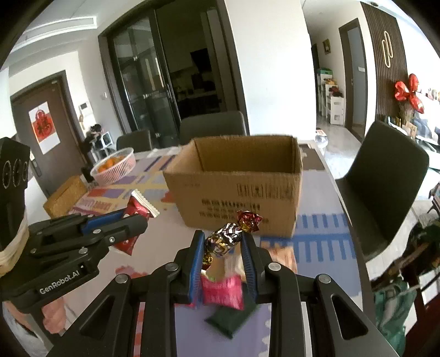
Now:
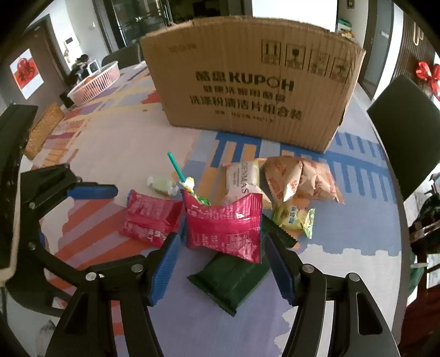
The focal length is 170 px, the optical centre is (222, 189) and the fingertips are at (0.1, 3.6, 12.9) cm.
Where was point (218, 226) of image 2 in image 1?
[219, 291]
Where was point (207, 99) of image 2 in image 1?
[210, 214]
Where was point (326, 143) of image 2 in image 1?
[290, 232]
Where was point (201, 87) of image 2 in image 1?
[205, 208]
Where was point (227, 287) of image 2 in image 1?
[226, 323]
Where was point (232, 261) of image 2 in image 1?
[228, 310]
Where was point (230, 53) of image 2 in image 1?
[220, 190]
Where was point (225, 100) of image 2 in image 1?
[221, 215]
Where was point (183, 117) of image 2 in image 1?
[195, 222]
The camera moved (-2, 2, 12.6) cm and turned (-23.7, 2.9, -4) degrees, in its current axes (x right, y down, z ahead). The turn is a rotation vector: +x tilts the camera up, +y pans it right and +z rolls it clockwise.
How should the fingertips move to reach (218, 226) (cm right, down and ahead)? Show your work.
In image 1: (219, 291)
Lens distortion: too large to triangulate
Depth ≈ 11.7 cm
Right of the camera = (x − centre x) × depth ÷ focal length = (218 − 222) × 11.7 ÷ 170 = -0.3 cm
Down from the camera = (y − centre y) × depth ÷ focal length = (226 − 189) × 11.7 ÷ 170 = 2.5 cm
From the fingertips = (right, down, depth) − fingertips = (-0.3, 2.5, 11.7) − (0.1, 3.6, 12.9) = (-0.4, -1.1, -1.2) cm
Would the fingertips close on that exact spot? maybe
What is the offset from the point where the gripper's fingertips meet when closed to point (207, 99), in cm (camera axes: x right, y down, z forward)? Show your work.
In image 1: (210, 214)
Lens distortion: too large to triangulate
Depth ≈ 18.0 cm
Right of the camera ≈ -1.8 cm
Down from the camera ≈ -10.5 cm
From the fingertips = (right, down, depth) − fingertips = (-1.8, -10.5, 18.0) − (0.1, 3.6, 12.9) = (-1.9, -14.1, 5.1) cm
Would the fingertips close on that exact spot? no
